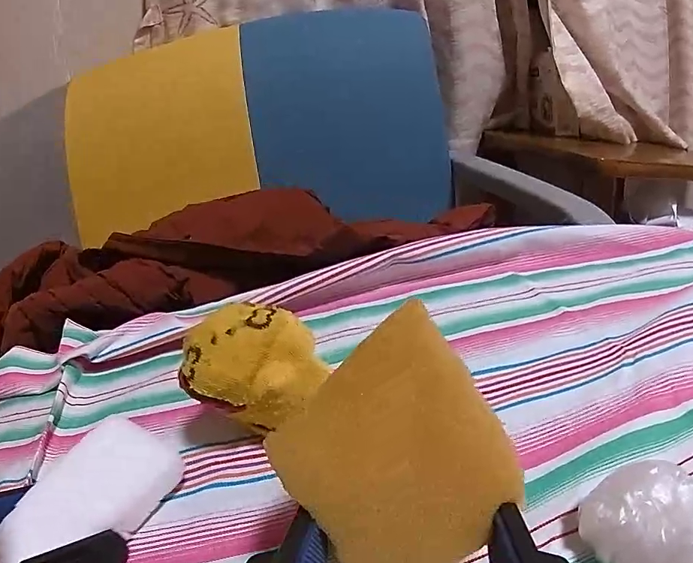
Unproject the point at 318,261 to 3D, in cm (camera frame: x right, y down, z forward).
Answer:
(-2.5, -1.8, 41.1)

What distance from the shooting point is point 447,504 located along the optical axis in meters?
0.102

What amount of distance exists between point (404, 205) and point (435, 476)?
813 mm

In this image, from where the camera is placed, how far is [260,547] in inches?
5.96

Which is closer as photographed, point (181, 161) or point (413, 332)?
point (413, 332)

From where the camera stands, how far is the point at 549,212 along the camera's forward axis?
1.917 feet

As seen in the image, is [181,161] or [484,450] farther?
[181,161]

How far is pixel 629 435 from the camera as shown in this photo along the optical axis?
171 millimetres

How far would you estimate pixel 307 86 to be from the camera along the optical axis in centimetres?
82.9

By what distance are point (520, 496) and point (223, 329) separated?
0.134m

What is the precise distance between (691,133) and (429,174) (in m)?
0.907

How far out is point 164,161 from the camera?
2.657ft

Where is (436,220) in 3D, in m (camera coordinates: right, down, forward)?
(0.103, -0.074, 0.535)

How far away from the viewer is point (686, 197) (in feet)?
2.727

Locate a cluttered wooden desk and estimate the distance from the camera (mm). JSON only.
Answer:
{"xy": [680, 167], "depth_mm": 722}

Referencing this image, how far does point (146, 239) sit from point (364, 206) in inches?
19.07

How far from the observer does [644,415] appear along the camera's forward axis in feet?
0.595

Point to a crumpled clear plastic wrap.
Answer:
(680,528)

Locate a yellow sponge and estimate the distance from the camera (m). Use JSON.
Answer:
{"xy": [402, 445], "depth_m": 0.107}

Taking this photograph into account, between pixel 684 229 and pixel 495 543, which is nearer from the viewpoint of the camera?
pixel 495 543
